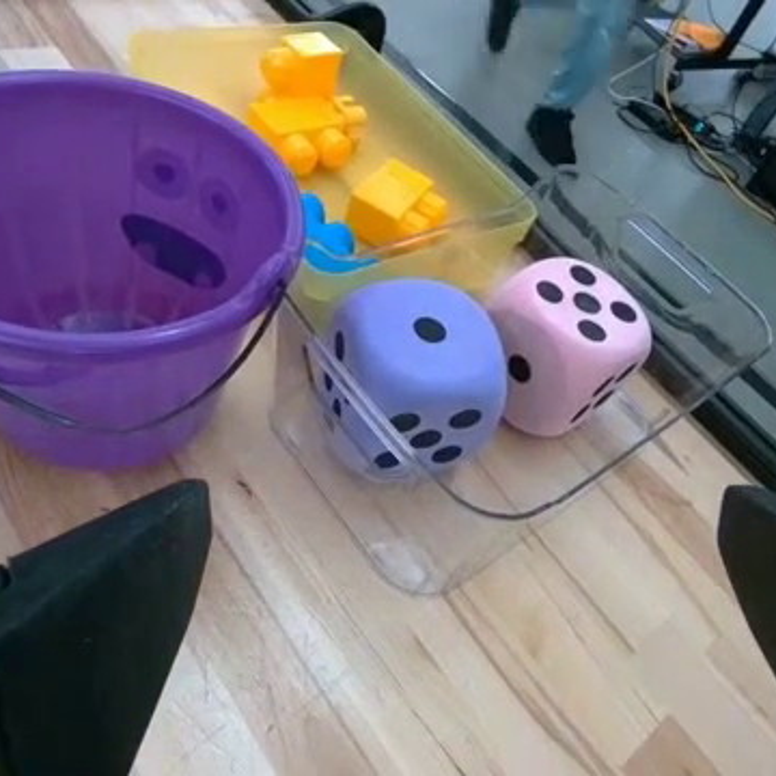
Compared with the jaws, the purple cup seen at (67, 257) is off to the left.
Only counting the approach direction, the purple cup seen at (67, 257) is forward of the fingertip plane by 26.9cm.
